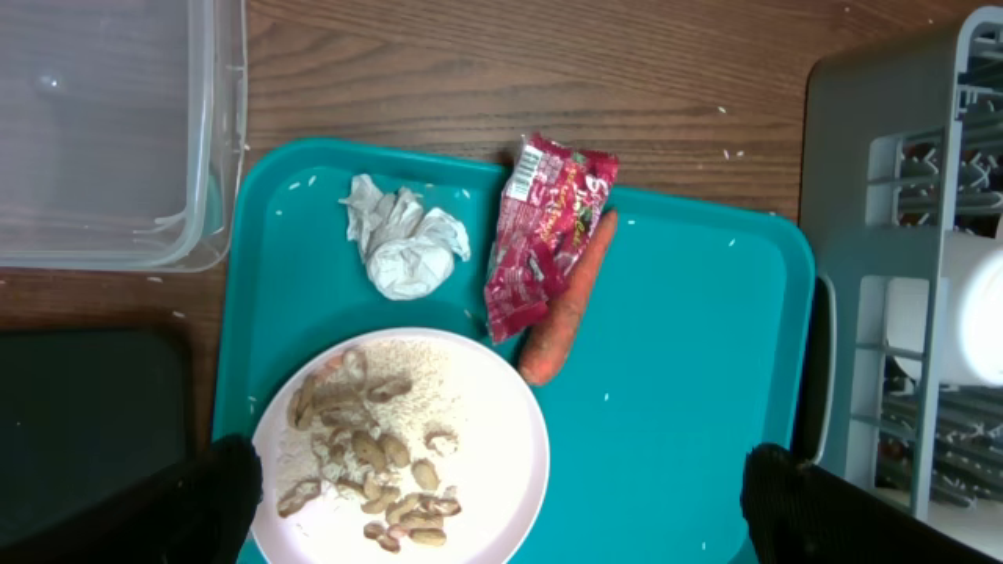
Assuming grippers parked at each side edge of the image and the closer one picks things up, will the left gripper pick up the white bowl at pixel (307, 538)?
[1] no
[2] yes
[2]
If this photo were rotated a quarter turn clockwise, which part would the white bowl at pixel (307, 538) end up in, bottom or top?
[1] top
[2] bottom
[1]
